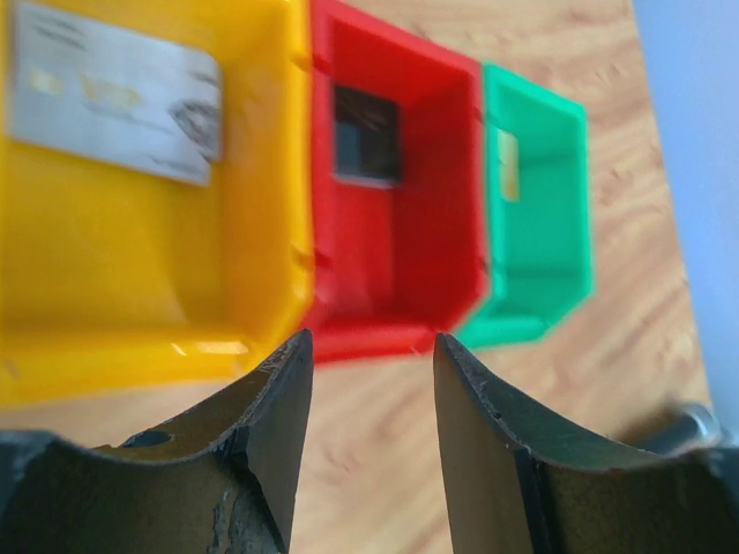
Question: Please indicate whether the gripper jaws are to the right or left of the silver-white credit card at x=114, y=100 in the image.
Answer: right

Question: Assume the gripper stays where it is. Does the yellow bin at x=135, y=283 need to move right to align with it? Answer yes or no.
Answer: yes

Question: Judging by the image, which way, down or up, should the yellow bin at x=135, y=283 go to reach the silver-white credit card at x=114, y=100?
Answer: up

